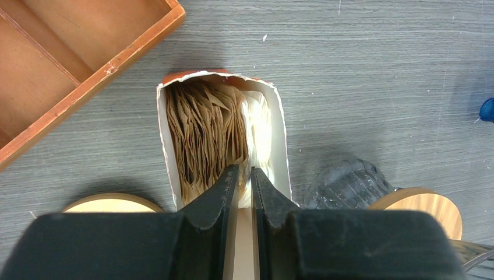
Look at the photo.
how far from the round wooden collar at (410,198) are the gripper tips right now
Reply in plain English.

My estimate: 143 millimetres.

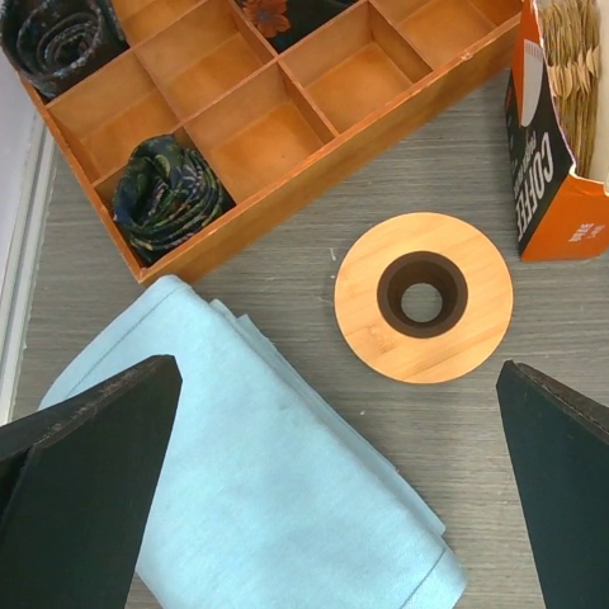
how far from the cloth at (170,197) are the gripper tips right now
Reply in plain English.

My estimate: 264 millimetres.

